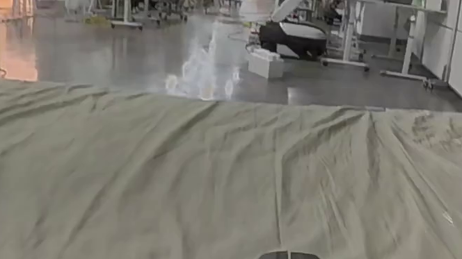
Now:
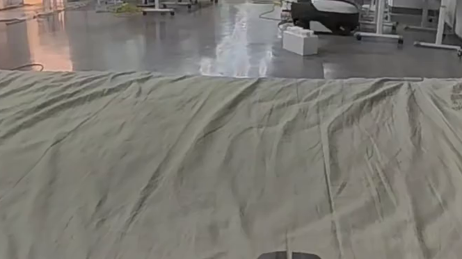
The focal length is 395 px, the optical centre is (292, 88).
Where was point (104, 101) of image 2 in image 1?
[57, 113]
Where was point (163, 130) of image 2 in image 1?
[113, 148]
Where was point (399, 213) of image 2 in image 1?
[350, 249]
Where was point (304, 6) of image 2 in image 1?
[273, 29]
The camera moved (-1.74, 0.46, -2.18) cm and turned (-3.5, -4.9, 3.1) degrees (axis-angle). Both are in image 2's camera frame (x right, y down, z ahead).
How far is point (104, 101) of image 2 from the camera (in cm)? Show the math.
In image 1: (57, 113)
Lens distortion: too large to triangulate
Depth ~ 84.2 cm
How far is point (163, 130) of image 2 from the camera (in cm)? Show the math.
In image 1: (113, 148)
Lens distortion: too large to triangulate
Depth ~ 71.2 cm
